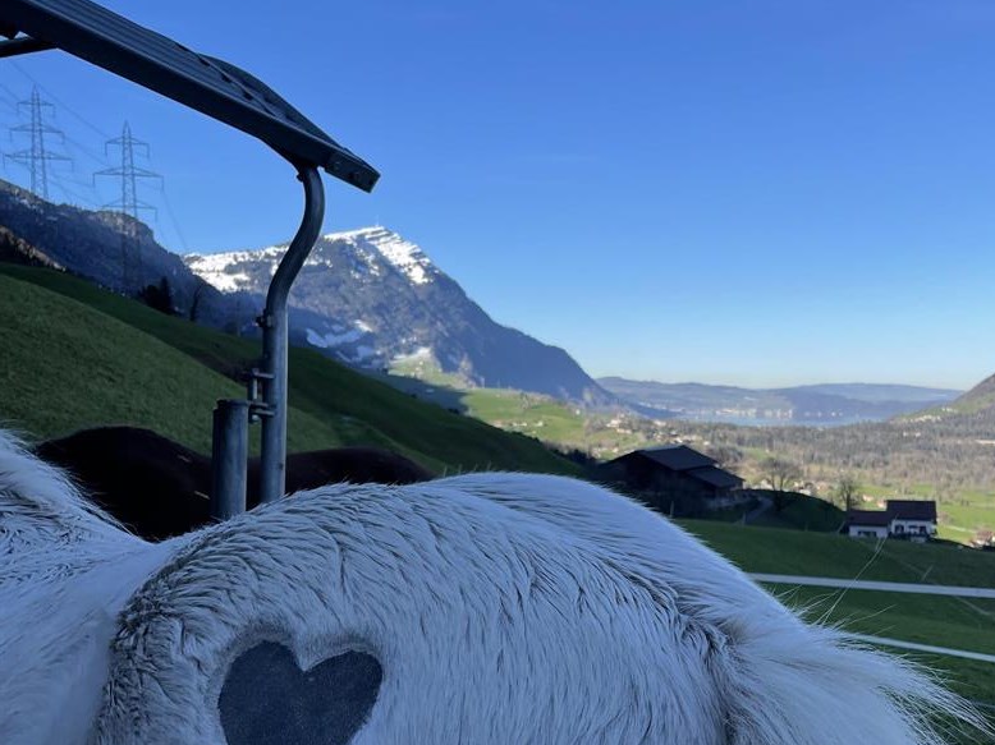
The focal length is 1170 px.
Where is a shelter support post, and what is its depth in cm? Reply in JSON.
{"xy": [264, 380], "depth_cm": 330.0}
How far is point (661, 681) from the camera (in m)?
1.992
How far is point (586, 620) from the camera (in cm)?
202.0
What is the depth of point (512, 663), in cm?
197.9
